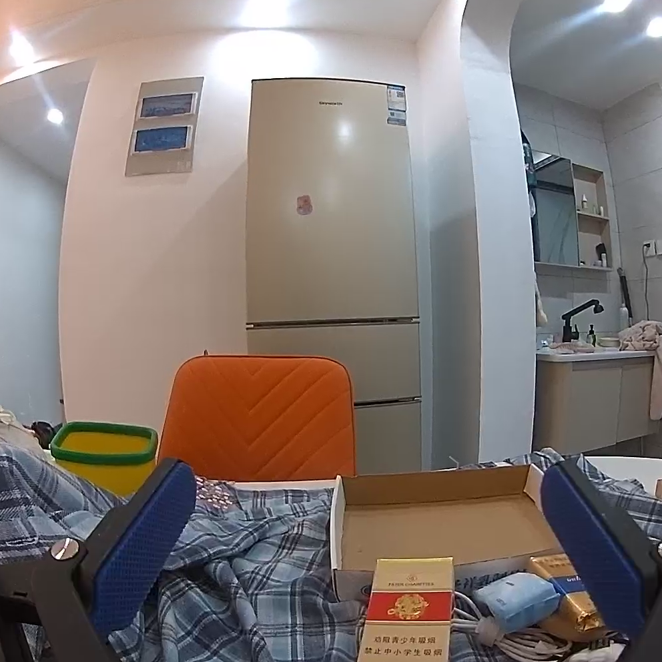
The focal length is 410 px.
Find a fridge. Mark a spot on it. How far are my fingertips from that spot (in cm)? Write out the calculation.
Where the fingertips would meet: at (363, 449), depth: about 13.1 cm
Fridge: at (327, 211), depth: about 117.4 cm
Forward = object depth - fingertip depth = 117.4 - 13.1 = 104.3 cm
Right of the fingertips: about -10.9 cm
Down from the fingertips: about -42.4 cm
Distance = sqrt(forward^2 + right^2 + down^2) = sqrt(104.3^2 + (-10.9)^2 + (-42.4)^2) = 113.1 cm
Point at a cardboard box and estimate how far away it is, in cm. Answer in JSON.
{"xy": [409, 609], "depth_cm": 22.1}
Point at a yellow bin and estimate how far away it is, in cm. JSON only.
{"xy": [113, 456], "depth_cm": 38.6}
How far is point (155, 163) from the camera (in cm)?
150.0
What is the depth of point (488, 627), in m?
0.220
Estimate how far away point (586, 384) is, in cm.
146.3
